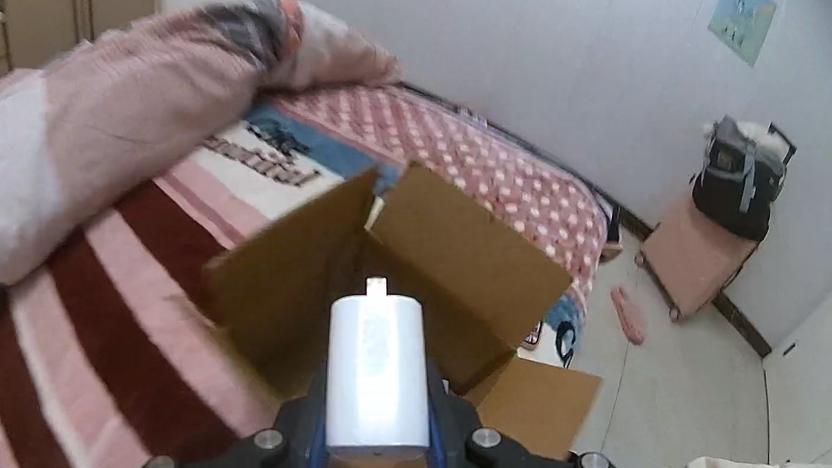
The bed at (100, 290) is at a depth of 13 inches.
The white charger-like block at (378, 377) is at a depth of 4 inches.
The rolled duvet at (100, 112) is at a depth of 15 inches.
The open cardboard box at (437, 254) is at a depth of 11 inches.
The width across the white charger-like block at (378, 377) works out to 1 inch.
